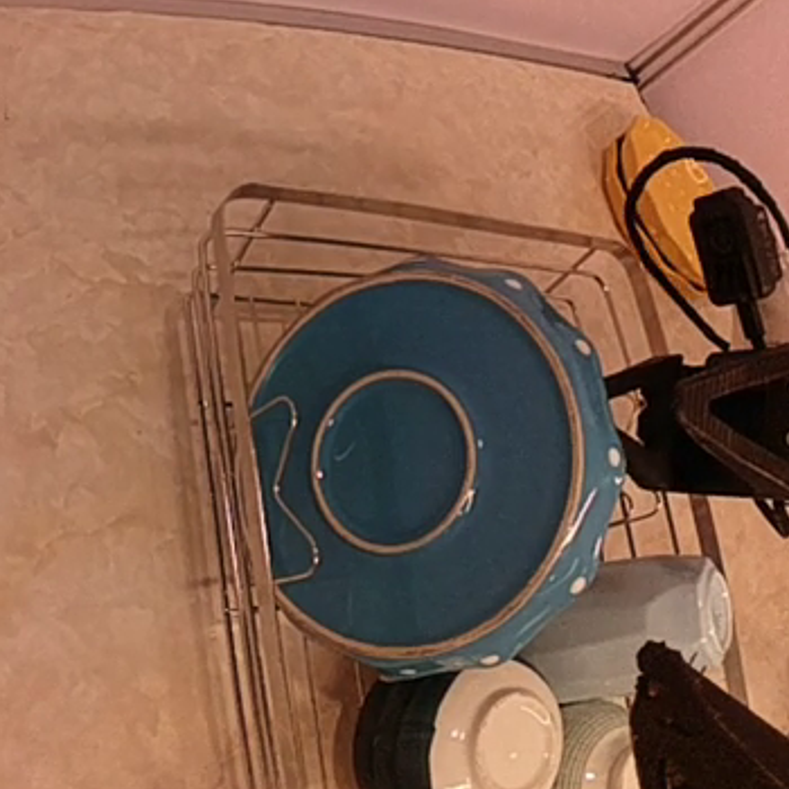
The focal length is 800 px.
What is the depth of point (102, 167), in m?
0.47
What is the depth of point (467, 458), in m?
0.33
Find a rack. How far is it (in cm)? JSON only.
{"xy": [282, 244], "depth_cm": 50.8}
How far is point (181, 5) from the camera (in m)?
0.56
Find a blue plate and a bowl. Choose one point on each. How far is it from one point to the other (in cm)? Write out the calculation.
Blue plate: pixel (438, 445), depth ≈ 33.9 cm
Bowl: pixel (456, 749), depth ≈ 32.7 cm
Gap across the image ≈ 14.5 cm
Depth gap = 33.9 − 32.7 = 1.2 cm
Total distance = √(gap across the image² + depth gap²) = √(14.5² + 1.2²) = 14.5 cm
